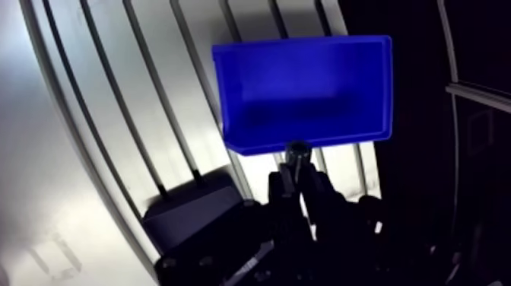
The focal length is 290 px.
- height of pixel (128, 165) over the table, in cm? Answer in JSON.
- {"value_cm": 0.0}
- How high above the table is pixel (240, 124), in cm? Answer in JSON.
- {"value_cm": 2.2}
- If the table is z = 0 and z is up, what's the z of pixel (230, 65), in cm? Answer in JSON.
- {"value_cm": 2.4}
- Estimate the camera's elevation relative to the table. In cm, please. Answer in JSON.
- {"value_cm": 32.6}
